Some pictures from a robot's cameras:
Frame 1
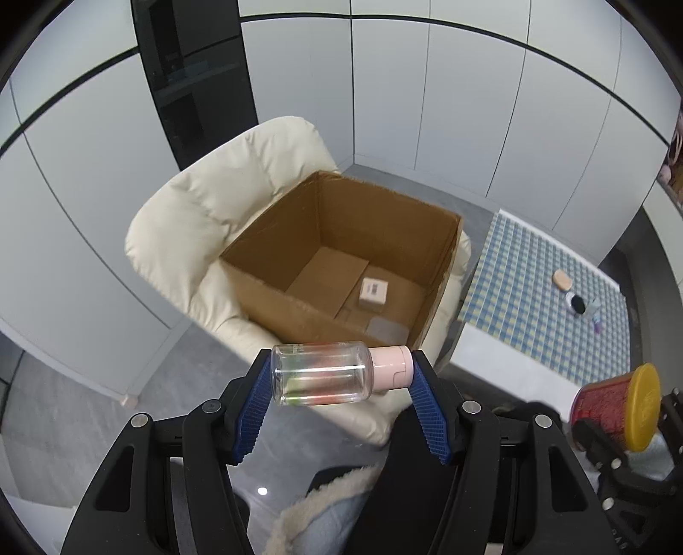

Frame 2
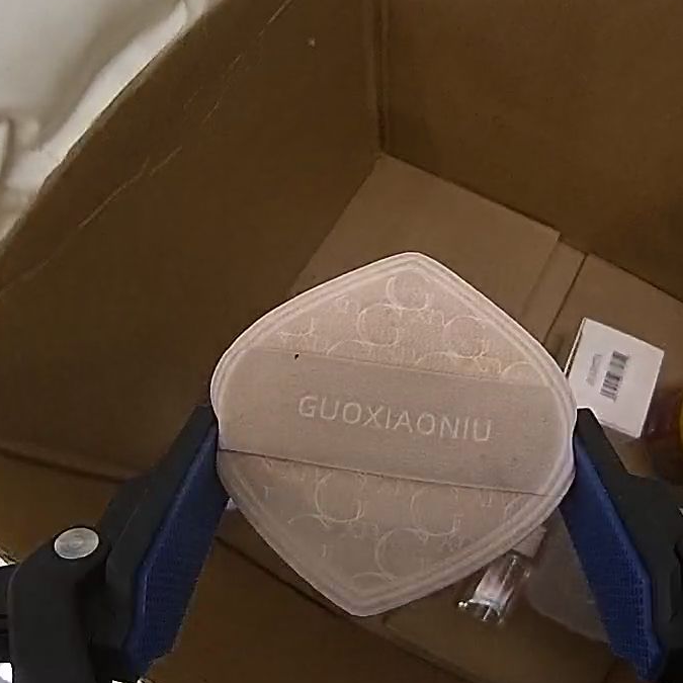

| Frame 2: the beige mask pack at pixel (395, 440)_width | 2.4 inches. |
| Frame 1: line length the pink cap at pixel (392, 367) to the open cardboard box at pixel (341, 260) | 20.8 inches. |
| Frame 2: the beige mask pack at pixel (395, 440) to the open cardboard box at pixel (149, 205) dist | 6.0 inches. |
